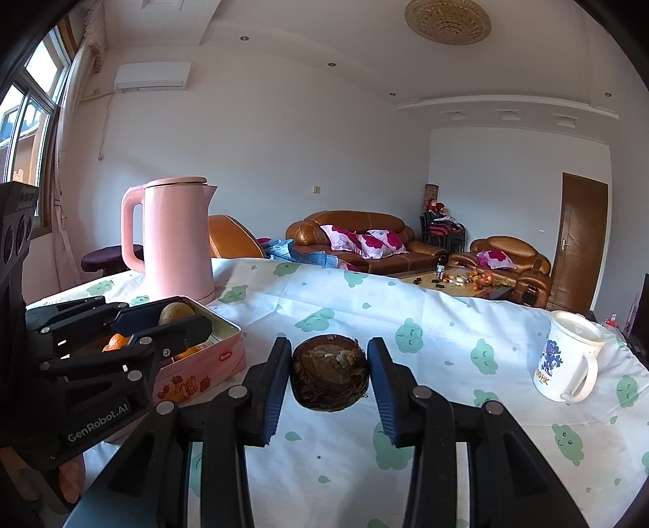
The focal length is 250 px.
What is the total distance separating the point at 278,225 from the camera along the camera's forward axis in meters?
2.767

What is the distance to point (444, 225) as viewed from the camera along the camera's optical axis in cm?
368.2

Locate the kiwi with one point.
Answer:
[175, 313]

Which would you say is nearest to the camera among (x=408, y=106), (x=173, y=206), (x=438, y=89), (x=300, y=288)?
(x=173, y=206)

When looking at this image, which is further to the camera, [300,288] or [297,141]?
[297,141]

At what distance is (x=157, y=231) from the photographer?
0.340 m

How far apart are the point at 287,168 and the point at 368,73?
1815mm

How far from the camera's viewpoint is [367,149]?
10.602 ft

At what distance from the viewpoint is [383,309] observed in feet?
1.288

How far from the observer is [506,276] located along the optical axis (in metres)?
2.409

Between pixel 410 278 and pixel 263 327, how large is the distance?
1.640 m

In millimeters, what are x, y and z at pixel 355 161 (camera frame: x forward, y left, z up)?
(3167, -389, 1638)

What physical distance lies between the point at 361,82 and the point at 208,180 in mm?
2555

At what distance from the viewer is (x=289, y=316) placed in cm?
40.3

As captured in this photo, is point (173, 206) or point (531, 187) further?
point (531, 187)

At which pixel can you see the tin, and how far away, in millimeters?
(211, 366), 222 millimeters

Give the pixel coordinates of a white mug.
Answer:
[568, 355]

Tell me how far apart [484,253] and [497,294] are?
5.277ft

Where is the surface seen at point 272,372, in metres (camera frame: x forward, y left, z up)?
(0.091, 0.022, -0.036)

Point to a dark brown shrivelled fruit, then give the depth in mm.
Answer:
(331, 372), 105 mm

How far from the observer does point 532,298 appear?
221.8 centimetres
